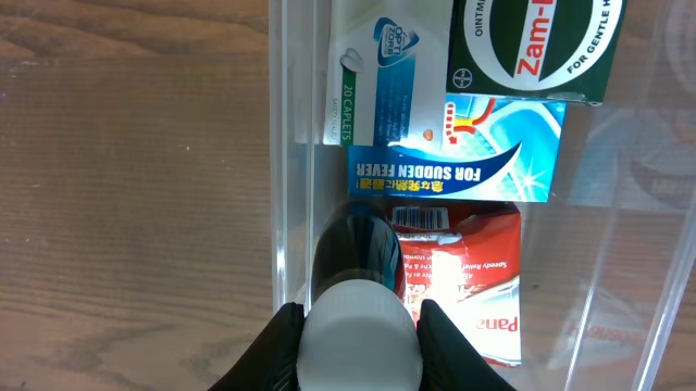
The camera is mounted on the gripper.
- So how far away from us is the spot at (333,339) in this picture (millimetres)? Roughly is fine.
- 80 mm
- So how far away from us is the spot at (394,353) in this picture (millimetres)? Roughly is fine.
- 81 mm
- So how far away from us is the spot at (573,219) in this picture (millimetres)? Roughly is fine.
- 207 mm
